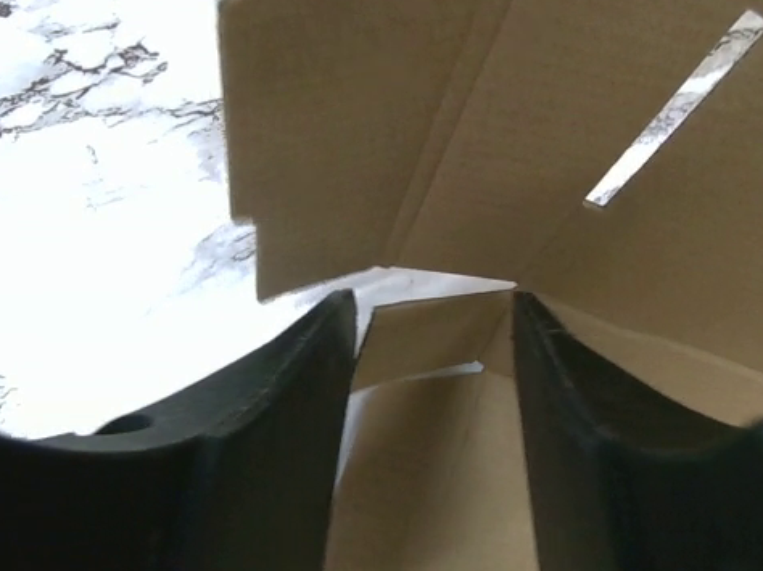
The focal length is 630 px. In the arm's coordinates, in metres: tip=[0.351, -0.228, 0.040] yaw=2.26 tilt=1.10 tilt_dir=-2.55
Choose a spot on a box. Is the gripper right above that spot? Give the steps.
Box: pixel (475, 10)
Where the gripper would land: (432, 307)
Gap right in the picture ≈ -0.006 m, ignoring height (the point only appears right of the landing spot because of the viewpoint)
Gap up in the picture ≈ 0.030 m
Picture right, in the arm's axes = (cos(yaw), sin(yaw)) = (cos(2.26), sin(2.26)) = (-0.636, 0.772)
Picture up, in the arm's axes = (-sin(yaw), cos(yaw)) = (-0.772, -0.636)
Move = gap right · picture right + gap up · picture up = -0.006 · (-0.636, 0.772) + 0.030 · (-0.772, -0.636) = (-0.019, -0.024) m
Target = tip + move = (0.351, -0.228) + (-0.019, -0.024) = (0.332, -0.252) m
Length of the move = √((-0.019)² + (-0.024)²) = 0.031 m
Lined up (within 0.02 m)? 0.031 ≥ 0.02, so no
